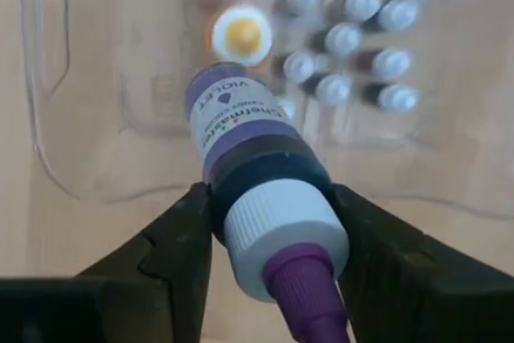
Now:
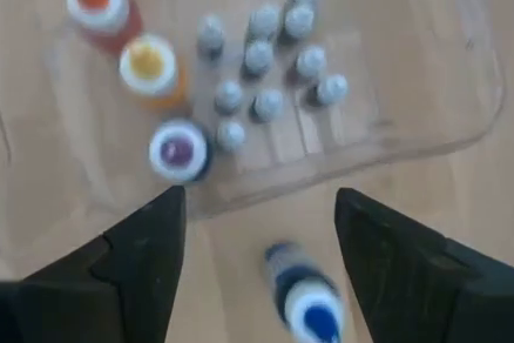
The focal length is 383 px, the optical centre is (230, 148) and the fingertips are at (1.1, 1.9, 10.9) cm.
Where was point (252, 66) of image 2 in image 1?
[333, 47]
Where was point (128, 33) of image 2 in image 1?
out of view
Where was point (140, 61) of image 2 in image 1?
[239, 32]
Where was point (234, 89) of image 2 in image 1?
[308, 69]
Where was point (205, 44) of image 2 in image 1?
[293, 9]
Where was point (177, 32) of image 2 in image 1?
out of view
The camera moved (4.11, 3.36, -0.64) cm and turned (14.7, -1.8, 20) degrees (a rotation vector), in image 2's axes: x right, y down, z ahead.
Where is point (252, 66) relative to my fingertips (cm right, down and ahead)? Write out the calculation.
Same point in image 1: (333, 47)
Lens distortion: small
Corrected for the turn = (333, 47) rotated by (-14.7, 1.8, -20) degrees = (318, 115)
Parallax in x = 318 − 252 = 66 px
Pixels from centre = 318 − 230 = 88 px
Depth = (focal length × move right − pixels from centre × move ahead) / parallax = (383 × 4.11 − 88 × (-0.64)) / 66 = (1574.13 − (-56.32)) / 66 = 1630.45 / 66 = 24.7 cm
Right of the camera = (x − centre x) × depth / focal length = (252 − 230) × 24.7 / 383 = 1.4 cm
Down from the camera = (y − centre y) × depth / focal length = (66 − 148) × 24.7 / 383 = -5.3 cm
From the fingertips = (right, down, depth) − fingertips = (1.4, -5.3, 24.7) − (1.1, 1.9, 10.9) = (0.3, -7.2, 13.8) cm
Between the fingers? no
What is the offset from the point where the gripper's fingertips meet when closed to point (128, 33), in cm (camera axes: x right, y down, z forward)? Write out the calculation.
Same point in image 1: out of view, so can't triangulate
Depth ≈ 20.5 cm
Right of the camera = (x − centre x) × depth / focal length = (128 − 230) × 20.5 / 383 = -5.5 cm
Down from the camera = (y − centre y) × depth / focal length = (33 − 148) × 20.5 / 383 = -6.2 cm
From the fingertips = (right, down, depth) − fingertips = (-5.5, -6.2, 20.5) − (1.1, 1.9, 10.9) = (-6.6, -8.1, 9.6) cm
Between the fingers? no
